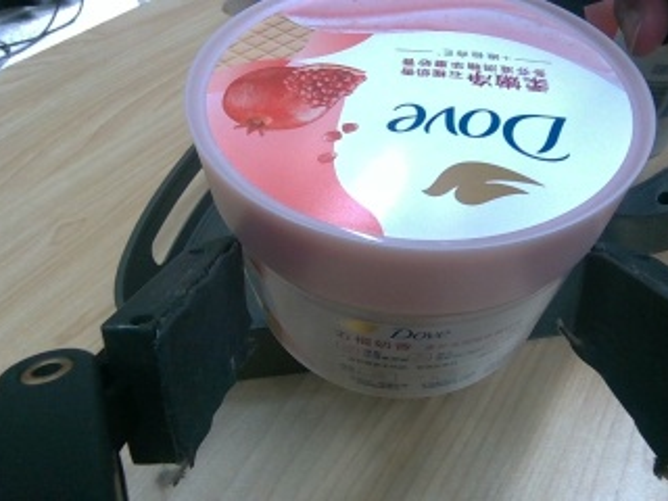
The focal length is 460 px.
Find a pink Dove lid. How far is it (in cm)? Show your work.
Position in the image: (422, 151)
Edge pixels: (201, 157), (646, 157)
Apparent size = 646 - 201 = 445 px
Actual size ≈ 7.3 cm
Depth = focal length * actual size / apparent size = 460 * 7.3 / 445 = 7.5 cm
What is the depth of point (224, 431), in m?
0.174
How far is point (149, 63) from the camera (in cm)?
34.1
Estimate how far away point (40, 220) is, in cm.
24.5
